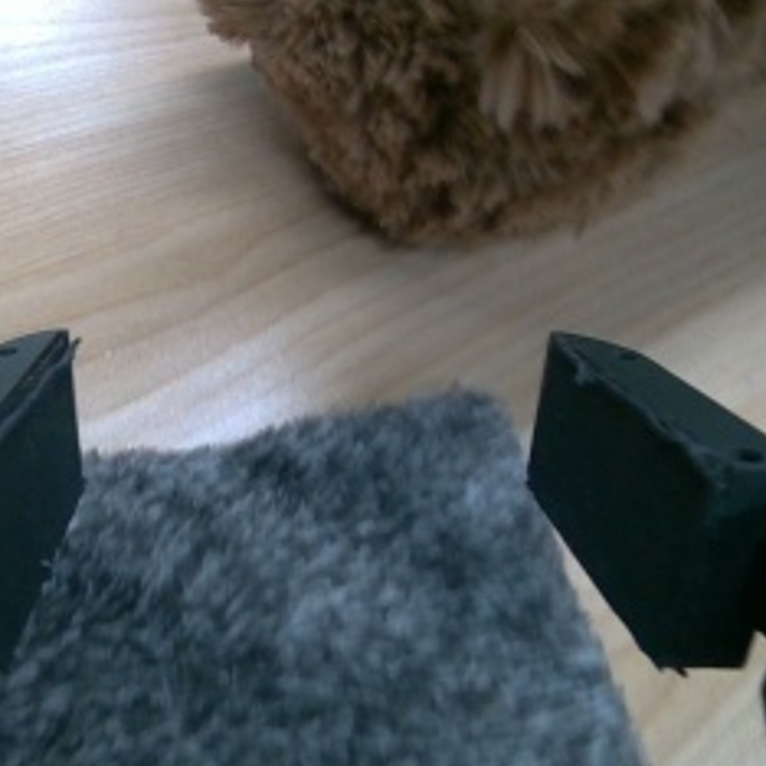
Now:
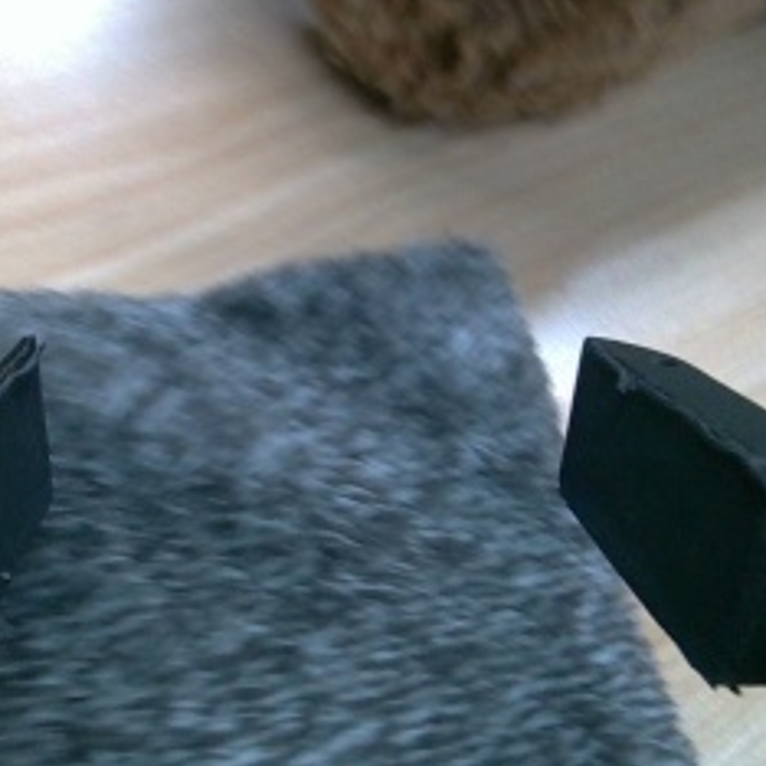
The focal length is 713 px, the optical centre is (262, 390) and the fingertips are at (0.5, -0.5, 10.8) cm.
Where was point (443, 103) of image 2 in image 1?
[437, 234]
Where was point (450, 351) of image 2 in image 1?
[464, 506]
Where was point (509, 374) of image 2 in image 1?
[517, 526]
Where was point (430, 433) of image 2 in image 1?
[449, 585]
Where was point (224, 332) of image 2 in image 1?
[254, 489]
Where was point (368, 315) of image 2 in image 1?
[386, 471]
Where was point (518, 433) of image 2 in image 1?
[527, 582]
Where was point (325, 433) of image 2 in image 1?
[355, 590]
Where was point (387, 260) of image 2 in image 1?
[401, 415]
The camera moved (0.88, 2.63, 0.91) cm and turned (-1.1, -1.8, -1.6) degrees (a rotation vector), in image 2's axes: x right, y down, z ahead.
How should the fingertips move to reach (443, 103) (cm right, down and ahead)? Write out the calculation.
Same point in image 1: (437, 234)
Lens distortion: small
Corrected for the turn = (437, 234) rotated by (1.1, 1.8, 1.6) degrees = (466, 224)
Disparity in y = 224 - 103 = 121 px
Pixels from centre = 224 - 390 = -166 px
Depth = (focal length * move down - pixels from centre * move ahead) / disparity = (713 * 2.63 - (-166) * 0.91) / 121 = (1875.19 - (-151.06)) / 121 = 2026.25 / 121 = 16.7 cm
Right of the camera = (x - centre x) * depth / focal length = (443 - 262) * 16.7 / 713 = 4.2 cm
Down from the camera = (y - centre y) * depth / focal length = (103 - 390) * 16.7 / 713 = -6.7 cm
From the fingertips = (right, down, depth) - fingertips = (4.2, -6.7, 16.7) - (0.5, -0.5, 10.8) = (3.7, -6.2, 5.9) cm
Between the fingers? no
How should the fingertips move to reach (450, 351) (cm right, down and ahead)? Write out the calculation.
Same point in image 1: (464, 506)
Lens distortion: small
Corrected for the turn = (464, 506) rotated by (1.1, 1.8, 1.6) degrees = (485, 499)
Disparity in y = 499 - 351 = 148 px
Pixels from centre = 499 - 390 = 109 px
Depth = (focal length * move down - pixels from centre * move ahead) / disparity = (713 * 2.63 - 109 * 0.91) / 148 = (1875.19 - 99.19) / 148 = 1776 / 148 = 12.0 cm
Right of the camera = (x - centre x) * depth / focal length = (450 - 262) * 12.0 / 713 = 3.2 cm
Down from the camera = (y - centre y) * depth / focal length = (351 - 390) * 12.0 / 713 = -0.7 cm
From the fingertips = (right, down, depth) - fingertips = (3.2, -0.7, 12.0) - (0.5, -0.5, 10.8) = (2.7, -0.2, 1.2) cm
Between the fingers? maybe
